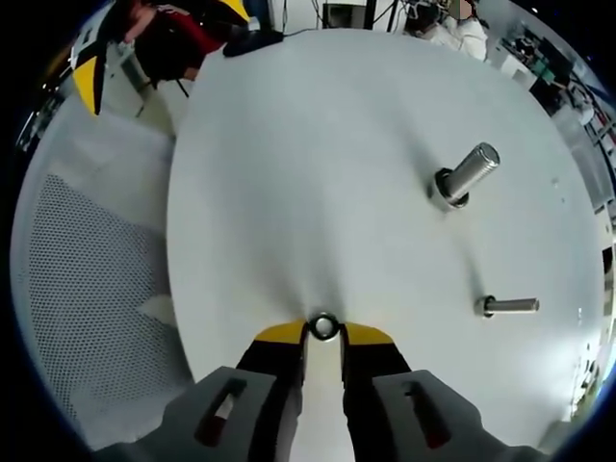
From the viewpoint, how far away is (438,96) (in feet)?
0.600

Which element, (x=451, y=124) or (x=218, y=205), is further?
(x=451, y=124)

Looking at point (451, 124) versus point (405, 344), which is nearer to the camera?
point (405, 344)

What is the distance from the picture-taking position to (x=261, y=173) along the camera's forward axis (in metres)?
0.148

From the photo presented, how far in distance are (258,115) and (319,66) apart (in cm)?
11.8

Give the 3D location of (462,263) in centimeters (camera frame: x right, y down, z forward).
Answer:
(11.4, 2.1, 12.7)

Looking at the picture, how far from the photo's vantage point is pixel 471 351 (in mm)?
107

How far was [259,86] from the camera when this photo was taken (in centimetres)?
18.4

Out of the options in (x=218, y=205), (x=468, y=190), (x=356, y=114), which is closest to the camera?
(x=468, y=190)

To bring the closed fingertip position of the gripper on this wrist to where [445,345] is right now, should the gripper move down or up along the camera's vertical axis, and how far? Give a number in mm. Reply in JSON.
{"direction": "down", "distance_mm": 18}

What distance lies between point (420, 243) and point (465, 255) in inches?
1.75

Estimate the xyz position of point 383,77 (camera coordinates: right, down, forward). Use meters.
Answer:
(0.086, -0.199, 0.189)

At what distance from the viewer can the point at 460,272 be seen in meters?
0.125

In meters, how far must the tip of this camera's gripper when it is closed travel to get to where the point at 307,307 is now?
0.020

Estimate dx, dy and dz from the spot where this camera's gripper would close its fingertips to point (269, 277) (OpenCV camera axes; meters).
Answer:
(-0.033, -0.035, 0.002)

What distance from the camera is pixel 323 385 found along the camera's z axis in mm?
107

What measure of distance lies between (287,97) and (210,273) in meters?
0.181

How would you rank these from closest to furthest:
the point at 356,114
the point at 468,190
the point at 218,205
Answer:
1. the point at 468,190
2. the point at 218,205
3. the point at 356,114

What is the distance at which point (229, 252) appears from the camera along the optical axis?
13.2 centimetres

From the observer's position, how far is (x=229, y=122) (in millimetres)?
167

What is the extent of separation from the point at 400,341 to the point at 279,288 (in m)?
0.088

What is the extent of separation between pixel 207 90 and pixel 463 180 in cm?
29.6

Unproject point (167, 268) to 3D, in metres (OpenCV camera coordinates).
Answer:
(-0.119, 0.026, 0.133)

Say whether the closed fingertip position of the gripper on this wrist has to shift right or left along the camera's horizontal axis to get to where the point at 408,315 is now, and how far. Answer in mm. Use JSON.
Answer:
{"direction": "right", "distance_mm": 58}

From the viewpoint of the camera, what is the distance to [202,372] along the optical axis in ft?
0.352

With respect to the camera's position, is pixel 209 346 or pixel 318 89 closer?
pixel 209 346

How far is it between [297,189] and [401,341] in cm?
12.8
